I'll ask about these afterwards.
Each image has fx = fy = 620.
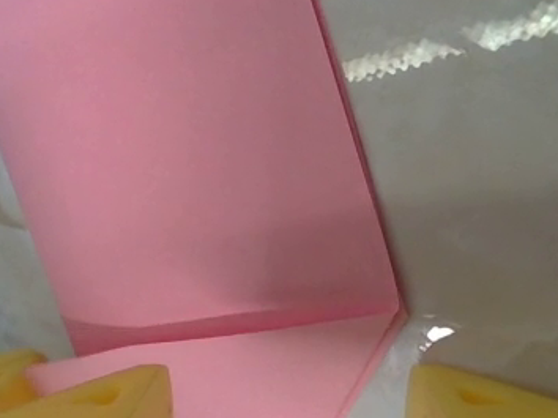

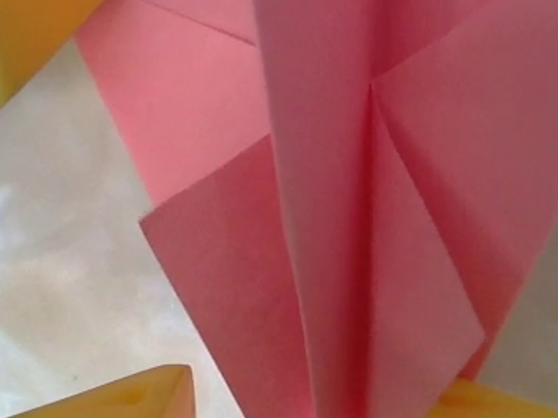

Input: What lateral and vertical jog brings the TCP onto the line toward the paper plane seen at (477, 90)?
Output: 2.6 centimeters right and 4.3 centimeters up.
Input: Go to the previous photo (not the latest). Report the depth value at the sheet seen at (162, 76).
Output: 10.8 centimeters.
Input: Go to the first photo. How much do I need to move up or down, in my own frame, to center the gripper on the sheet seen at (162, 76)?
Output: 3.9 centimeters up.
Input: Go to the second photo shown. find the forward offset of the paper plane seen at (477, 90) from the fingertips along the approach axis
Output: 1.5 centimeters.
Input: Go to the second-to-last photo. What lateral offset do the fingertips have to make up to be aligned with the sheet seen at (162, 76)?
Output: 2.2 centimeters left.
